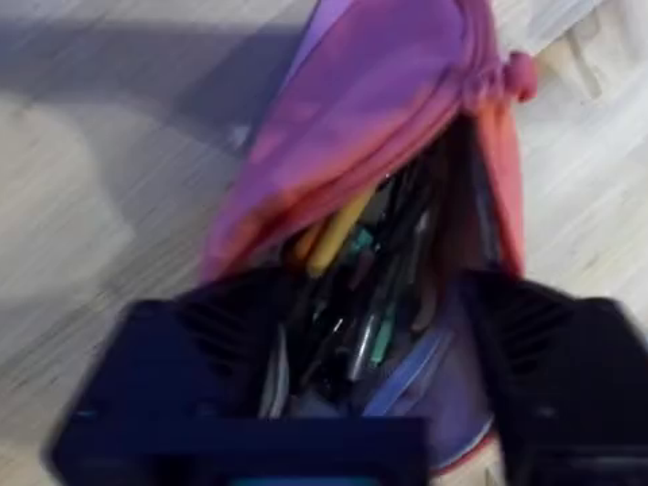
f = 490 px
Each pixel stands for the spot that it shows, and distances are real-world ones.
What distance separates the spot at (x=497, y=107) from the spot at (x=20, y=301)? 223 mm
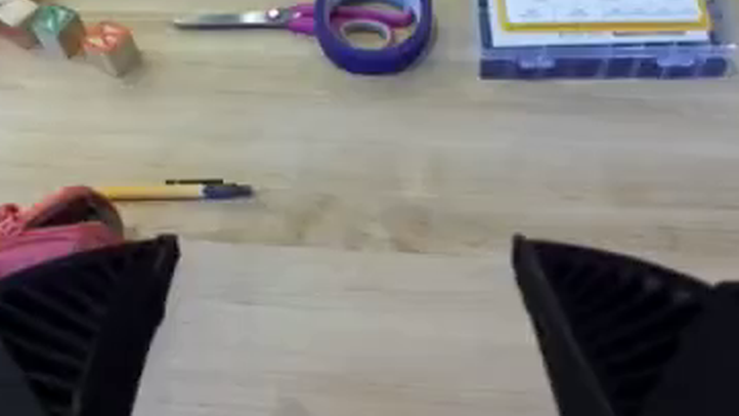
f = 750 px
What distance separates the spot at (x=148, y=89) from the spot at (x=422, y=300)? 291 mm
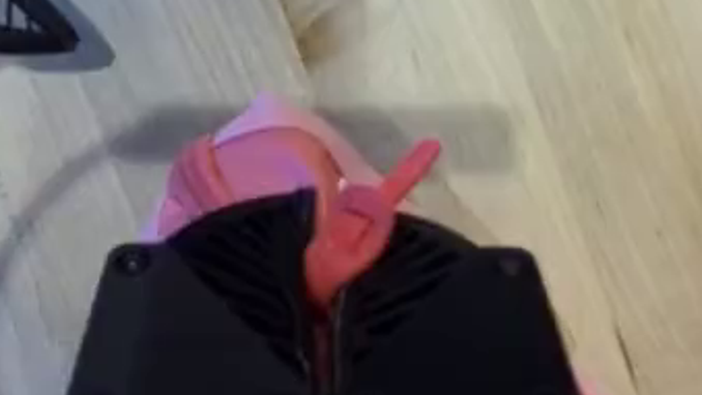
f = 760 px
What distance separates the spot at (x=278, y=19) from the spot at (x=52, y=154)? 112 mm
